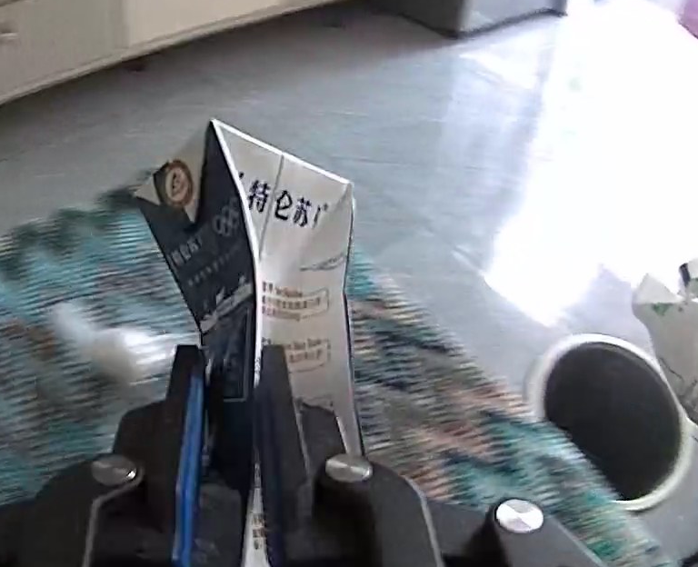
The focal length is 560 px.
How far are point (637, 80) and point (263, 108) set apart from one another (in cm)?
167.3

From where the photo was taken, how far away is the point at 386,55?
1.816m

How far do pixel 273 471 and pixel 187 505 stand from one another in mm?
15

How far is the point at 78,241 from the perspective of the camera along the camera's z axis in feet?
1.344

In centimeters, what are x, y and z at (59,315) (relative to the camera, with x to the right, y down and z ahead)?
(-20.5, 2.7, 36.3)

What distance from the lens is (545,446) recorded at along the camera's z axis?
1.157 ft

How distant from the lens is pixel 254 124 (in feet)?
4.618

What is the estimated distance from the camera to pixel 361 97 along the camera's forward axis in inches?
62.32

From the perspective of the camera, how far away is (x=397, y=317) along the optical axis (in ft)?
1.344

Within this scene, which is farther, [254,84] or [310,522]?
[254,84]

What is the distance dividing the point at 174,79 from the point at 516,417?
1489mm

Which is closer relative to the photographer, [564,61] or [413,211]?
[413,211]

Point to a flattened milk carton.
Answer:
[266,293]

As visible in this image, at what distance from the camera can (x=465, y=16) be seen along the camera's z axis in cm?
192.3

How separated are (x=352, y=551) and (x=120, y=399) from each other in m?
0.298

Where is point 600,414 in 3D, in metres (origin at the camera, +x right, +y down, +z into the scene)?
(0.375, 0.197, 0.749)

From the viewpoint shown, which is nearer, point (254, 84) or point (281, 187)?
point (281, 187)

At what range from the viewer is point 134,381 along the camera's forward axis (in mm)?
326
